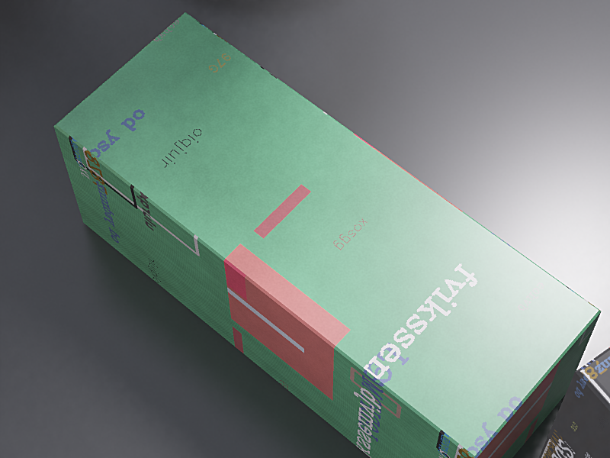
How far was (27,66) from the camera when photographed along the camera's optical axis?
0.593 m

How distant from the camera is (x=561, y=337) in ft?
1.466

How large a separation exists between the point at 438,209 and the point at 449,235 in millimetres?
11

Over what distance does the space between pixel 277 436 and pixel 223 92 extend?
131 mm

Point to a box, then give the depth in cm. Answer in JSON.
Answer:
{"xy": [321, 254], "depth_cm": 46.3}

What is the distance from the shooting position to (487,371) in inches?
17.37

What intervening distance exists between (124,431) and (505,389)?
15.4cm

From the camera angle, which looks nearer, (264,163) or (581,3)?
(264,163)

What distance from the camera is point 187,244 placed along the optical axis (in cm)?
47.8

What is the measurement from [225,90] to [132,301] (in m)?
0.098

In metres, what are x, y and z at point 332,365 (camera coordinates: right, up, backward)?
(0.009, -0.047, -0.460)

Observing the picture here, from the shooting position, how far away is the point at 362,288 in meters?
0.456

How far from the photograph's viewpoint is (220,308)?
1.650ft

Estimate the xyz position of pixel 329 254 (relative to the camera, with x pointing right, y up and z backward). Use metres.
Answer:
(0.008, -0.009, -0.463)

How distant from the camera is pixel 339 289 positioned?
45.6 centimetres

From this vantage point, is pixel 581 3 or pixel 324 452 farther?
pixel 581 3

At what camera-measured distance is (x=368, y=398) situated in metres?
0.457

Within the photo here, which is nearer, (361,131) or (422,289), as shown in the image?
(422,289)
